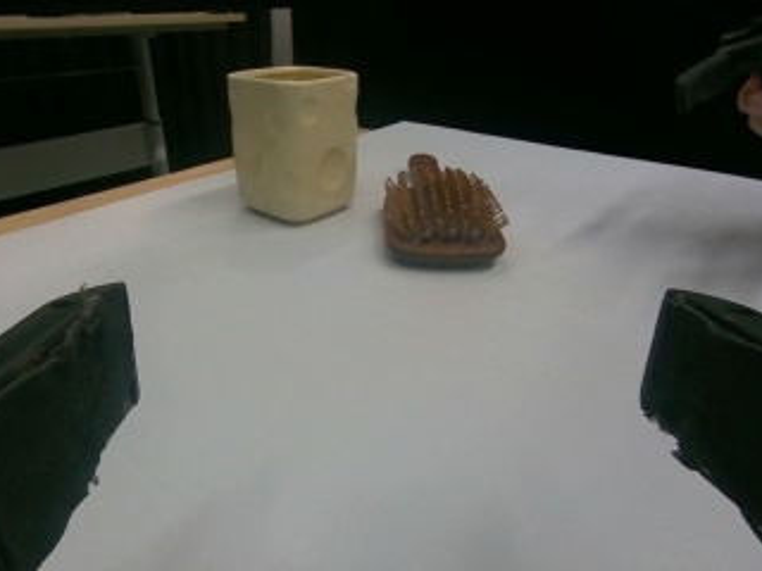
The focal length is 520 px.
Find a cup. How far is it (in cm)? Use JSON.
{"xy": [294, 101], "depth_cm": 36.5}
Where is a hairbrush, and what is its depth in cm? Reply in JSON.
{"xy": [444, 215], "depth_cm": 35.5}
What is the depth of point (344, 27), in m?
1.328
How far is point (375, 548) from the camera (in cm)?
17.0
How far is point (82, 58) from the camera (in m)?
1.845
